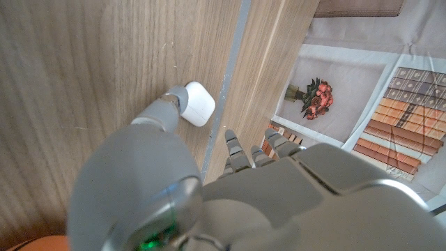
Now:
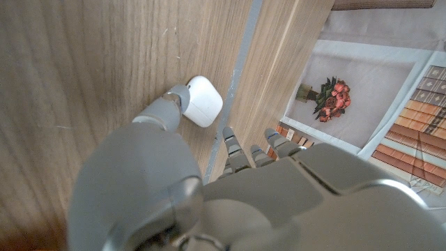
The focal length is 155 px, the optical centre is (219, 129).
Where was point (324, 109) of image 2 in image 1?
[310, 107]
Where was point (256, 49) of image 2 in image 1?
[244, 55]
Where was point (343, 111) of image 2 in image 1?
[327, 109]
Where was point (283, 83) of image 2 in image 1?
[271, 84]
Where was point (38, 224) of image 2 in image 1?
[58, 212]
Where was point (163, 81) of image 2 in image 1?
[162, 88]
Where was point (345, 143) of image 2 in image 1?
[330, 138]
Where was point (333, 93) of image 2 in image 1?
[317, 93]
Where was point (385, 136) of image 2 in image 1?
[364, 130]
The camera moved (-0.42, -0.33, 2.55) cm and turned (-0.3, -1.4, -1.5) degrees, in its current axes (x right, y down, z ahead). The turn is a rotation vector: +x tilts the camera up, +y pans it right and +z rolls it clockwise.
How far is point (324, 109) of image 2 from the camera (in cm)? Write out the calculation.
In image 1: (310, 107)
Lens distortion: small
Corrected for the turn = (310, 107) rotated by (0.3, 1.4, 1.5) degrees = (316, 108)
Parallax in x = 316 − 324 = -8 px, too small to triangulate
Estimated depth ≈ 38.2 cm
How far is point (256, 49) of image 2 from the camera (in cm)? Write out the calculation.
In image 1: (244, 55)
Lens distortion: small, but non-square pixels can throw off triangulation
Estimated depth ≈ 22.5 cm
